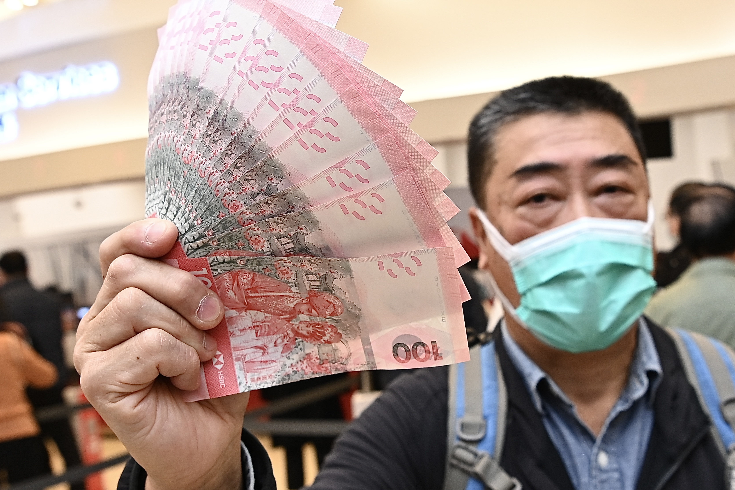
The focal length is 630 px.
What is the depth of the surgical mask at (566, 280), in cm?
55.0
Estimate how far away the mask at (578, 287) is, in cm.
55.0
